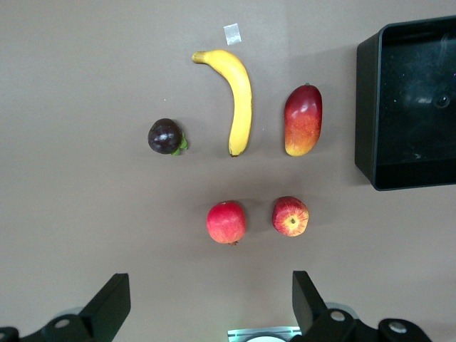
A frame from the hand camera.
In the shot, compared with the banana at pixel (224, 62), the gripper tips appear lower.
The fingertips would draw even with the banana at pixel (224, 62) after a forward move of 29.9 centimetres.
